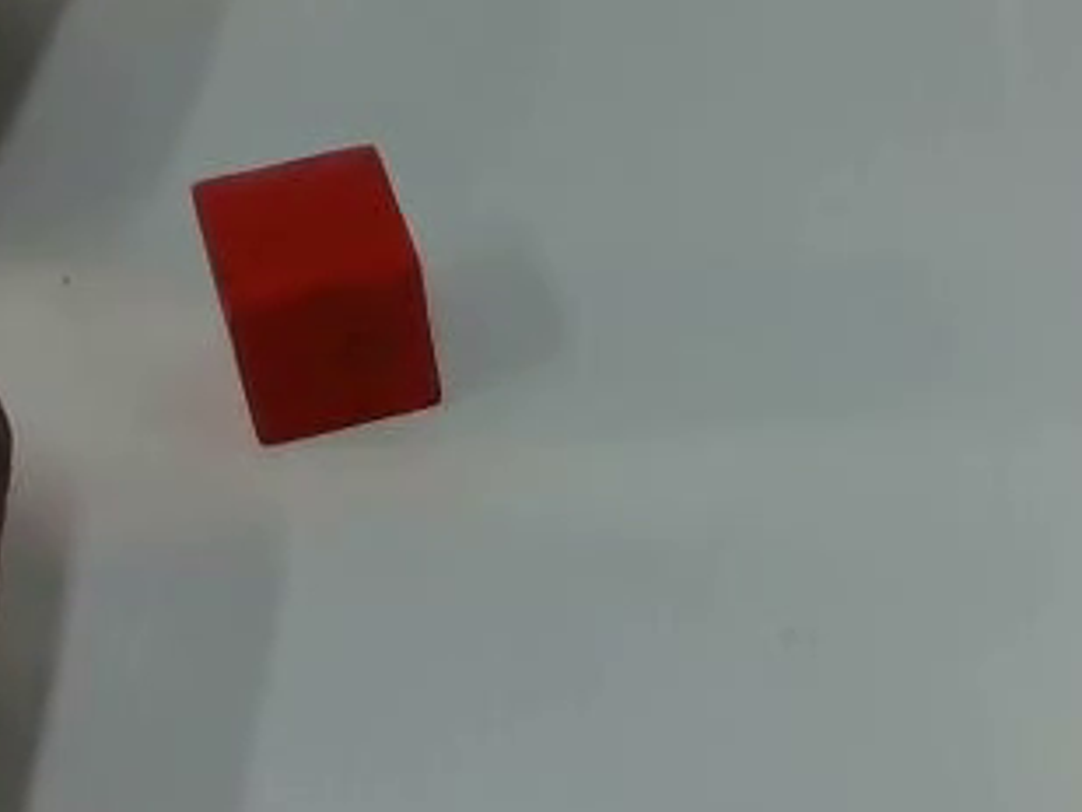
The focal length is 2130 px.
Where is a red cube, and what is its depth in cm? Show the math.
Location: (309, 243)
Edges: (289, 167), (354, 425)
Apparent size = √((354 − 289)² + (425 − 167)²) = 266 px
Physical size ≈ 6.6 cm
Depth = focal length × physical size / apparent size = 2130 × 6.6 / 266 = 52.8 cm
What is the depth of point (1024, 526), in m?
0.515
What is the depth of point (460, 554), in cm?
51.9
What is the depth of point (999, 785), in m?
0.466
